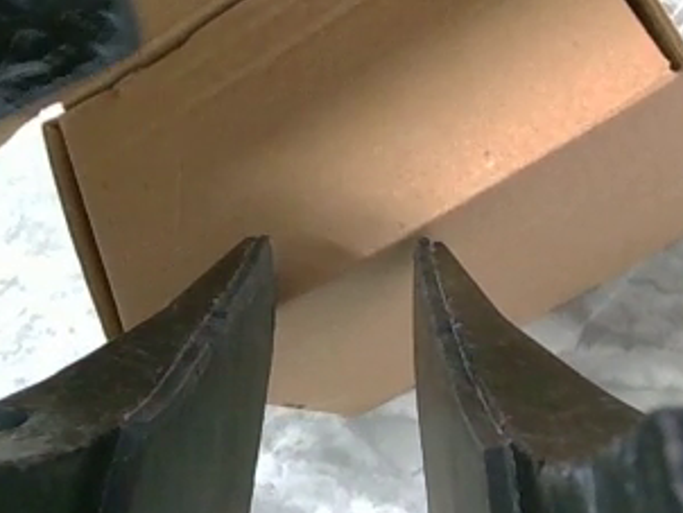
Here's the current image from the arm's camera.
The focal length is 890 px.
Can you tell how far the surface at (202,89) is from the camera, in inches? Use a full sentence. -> In camera coordinates, the surface at (202,89) has a depth of 6.6 in.
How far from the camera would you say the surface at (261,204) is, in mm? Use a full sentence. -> From where the picture was taken, the surface at (261,204) is about 159 mm away.
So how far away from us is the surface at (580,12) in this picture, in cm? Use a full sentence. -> The camera is separated from the surface at (580,12) by 14.1 cm.
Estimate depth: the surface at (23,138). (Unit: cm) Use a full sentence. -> The camera sees the surface at (23,138) at a depth of 31.9 cm.
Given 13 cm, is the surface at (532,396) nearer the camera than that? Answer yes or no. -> yes
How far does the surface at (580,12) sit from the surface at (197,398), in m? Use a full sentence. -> The distance of the surface at (197,398) from the surface at (580,12) is about 0.090 m.
